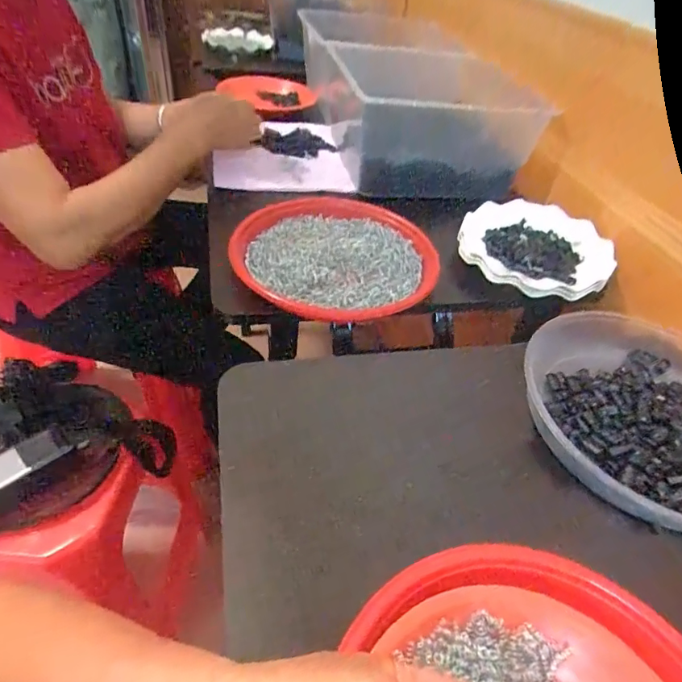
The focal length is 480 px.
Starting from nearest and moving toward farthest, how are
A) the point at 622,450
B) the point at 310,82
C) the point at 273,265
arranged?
the point at 622,450, the point at 273,265, the point at 310,82

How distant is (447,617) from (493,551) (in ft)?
0.19

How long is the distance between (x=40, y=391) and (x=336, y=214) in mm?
484

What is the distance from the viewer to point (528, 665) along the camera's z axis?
10.89 inches

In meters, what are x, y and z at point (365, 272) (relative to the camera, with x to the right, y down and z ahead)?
(0.030, -0.083, 0.576)

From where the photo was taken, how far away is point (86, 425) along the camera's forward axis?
68.8 centimetres

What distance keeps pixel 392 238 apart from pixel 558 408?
0.983 ft

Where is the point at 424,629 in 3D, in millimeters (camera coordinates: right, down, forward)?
(48, 165, 275)

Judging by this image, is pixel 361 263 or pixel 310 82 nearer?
pixel 361 263

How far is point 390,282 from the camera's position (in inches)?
22.23

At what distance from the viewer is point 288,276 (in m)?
0.54

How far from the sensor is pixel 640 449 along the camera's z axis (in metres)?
0.39

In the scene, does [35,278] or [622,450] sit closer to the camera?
[622,450]

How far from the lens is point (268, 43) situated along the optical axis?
129.5cm

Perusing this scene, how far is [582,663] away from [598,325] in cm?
34.2

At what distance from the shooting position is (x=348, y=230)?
2.083ft

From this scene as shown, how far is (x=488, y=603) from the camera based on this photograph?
29.2cm

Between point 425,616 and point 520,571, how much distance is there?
0.245 feet

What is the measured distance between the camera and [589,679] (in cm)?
27.6

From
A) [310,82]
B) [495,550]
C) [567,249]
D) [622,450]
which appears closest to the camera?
[495,550]

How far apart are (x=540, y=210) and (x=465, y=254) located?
0.482 feet

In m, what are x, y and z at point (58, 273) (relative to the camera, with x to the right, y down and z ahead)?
(-0.404, -0.097, 0.686)

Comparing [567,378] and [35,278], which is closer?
[567,378]
